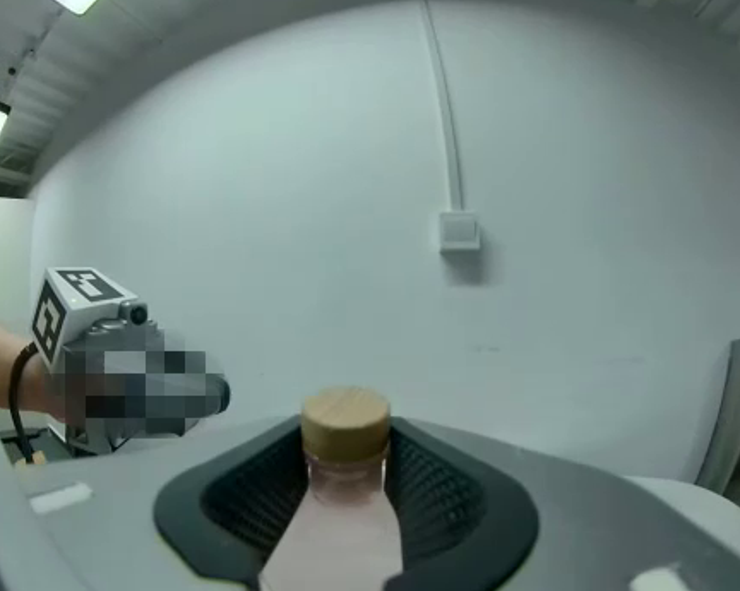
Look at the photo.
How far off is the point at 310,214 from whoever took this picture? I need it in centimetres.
67.1 centimetres.

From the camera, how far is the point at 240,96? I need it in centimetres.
71.2 centimetres.

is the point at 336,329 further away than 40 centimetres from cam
Yep.

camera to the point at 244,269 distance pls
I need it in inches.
28.1 inches.

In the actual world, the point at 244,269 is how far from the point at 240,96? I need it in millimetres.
634 millimetres.

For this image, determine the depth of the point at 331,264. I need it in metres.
0.663 metres.

